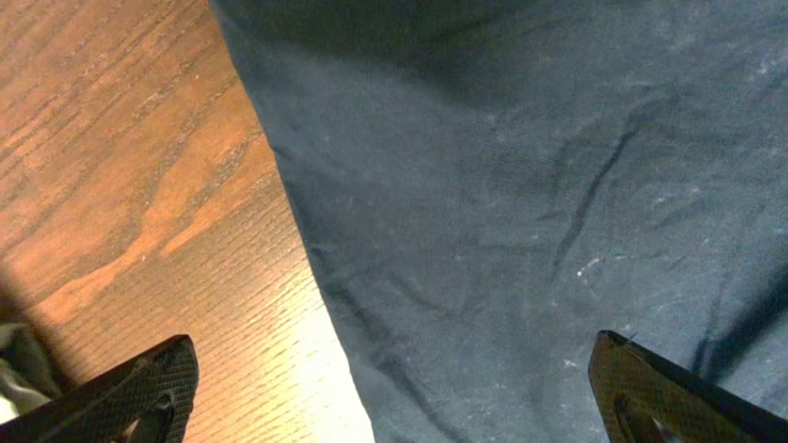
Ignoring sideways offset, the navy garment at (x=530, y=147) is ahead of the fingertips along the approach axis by 9.5 cm.
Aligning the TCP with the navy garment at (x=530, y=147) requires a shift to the right.
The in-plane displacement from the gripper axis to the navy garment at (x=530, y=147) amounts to 5.9 cm right and 2.9 cm up.
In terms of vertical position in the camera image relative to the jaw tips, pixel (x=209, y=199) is further up.
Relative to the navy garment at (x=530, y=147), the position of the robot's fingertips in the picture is lower.
